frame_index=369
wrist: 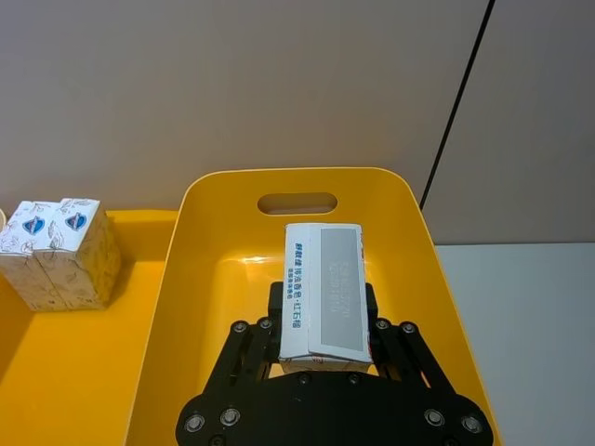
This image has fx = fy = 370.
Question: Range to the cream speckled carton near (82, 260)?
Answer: 12.1 inches

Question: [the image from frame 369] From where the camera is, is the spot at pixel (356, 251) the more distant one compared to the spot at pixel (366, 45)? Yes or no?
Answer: No

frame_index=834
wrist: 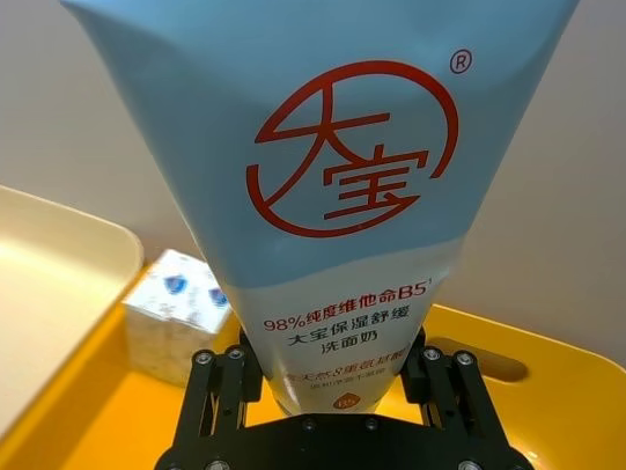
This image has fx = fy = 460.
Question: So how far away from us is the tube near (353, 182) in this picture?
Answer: 3.1 inches

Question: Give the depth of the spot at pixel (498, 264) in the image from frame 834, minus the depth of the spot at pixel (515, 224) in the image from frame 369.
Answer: -4.2 inches

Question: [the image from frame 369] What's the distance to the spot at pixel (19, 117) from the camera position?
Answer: 11.8 inches

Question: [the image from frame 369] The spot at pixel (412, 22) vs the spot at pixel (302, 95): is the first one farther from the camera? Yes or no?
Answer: No

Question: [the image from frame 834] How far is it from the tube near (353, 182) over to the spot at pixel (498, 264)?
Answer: 10.0 inches

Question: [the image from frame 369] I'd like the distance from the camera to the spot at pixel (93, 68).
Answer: 10.6 inches

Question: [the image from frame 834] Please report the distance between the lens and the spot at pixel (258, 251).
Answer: 3.4 inches

